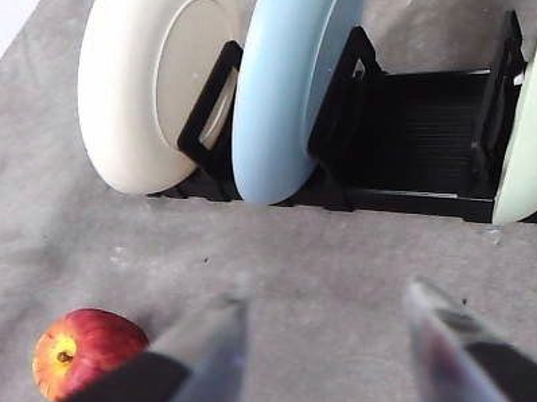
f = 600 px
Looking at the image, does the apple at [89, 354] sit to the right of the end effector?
no

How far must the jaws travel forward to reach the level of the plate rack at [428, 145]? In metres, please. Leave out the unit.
0.299

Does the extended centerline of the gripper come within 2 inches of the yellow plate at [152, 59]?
no

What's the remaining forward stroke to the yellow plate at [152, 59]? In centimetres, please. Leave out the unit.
30.1

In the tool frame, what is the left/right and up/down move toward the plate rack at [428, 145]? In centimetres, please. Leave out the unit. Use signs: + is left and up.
(-7.1, -6.3)

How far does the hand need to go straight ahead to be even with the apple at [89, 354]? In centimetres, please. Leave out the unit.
22.3

